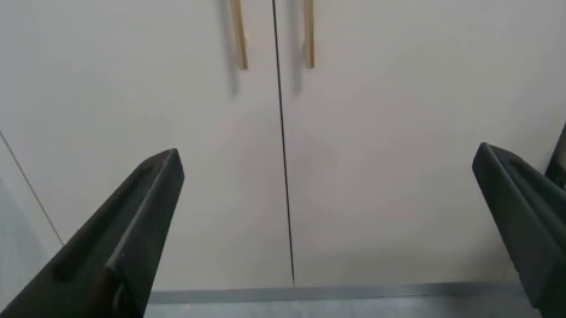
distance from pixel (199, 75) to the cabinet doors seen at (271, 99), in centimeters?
approximately 10.0 centimeters
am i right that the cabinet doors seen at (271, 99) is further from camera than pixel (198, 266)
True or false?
false
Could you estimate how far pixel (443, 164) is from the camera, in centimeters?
approximately 60.6 centimeters
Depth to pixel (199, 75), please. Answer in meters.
approximately 0.524 meters
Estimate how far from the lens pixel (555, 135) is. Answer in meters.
approximately 0.570 meters
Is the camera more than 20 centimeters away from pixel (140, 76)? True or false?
true
